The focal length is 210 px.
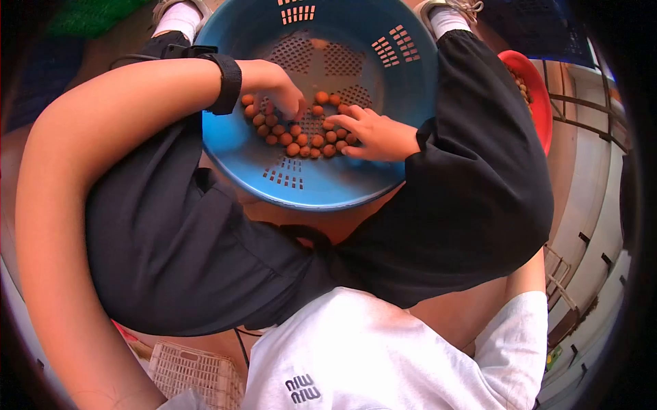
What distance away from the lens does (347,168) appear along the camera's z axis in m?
0.363

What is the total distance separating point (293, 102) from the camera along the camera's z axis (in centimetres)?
26.2

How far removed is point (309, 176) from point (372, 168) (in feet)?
0.355

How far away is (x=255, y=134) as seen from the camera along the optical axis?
347 mm

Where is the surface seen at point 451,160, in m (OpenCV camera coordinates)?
(0.102, -0.032, 0.131)

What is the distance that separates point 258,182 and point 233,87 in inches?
6.19

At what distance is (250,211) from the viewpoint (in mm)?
431

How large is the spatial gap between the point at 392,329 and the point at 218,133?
0.347 m

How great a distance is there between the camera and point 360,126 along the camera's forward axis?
0.878 ft

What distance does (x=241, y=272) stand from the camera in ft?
0.507

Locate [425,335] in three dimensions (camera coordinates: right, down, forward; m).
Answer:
(0.130, 0.156, 0.186)

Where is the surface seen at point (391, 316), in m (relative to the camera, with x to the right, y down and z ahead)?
(0.097, 0.142, 0.225)

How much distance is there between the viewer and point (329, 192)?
32.0 cm

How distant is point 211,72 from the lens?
0.419 ft

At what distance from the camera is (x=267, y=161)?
0.339 meters
